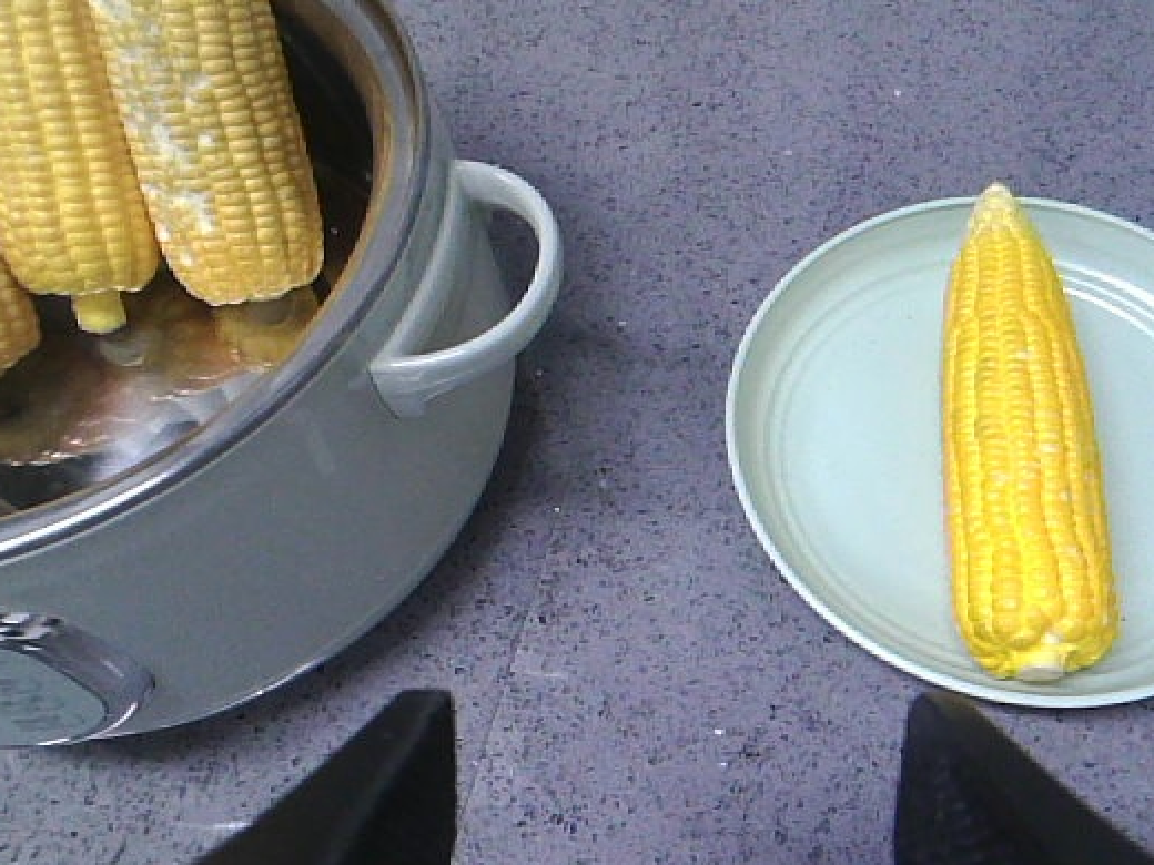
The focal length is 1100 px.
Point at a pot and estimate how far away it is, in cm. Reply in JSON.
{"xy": [176, 564], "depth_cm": 26.8}
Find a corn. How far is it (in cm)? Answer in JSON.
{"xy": [1033, 582], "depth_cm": 32.0}
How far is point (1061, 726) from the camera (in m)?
0.352
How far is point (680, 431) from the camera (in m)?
0.409
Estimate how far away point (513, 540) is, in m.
0.389
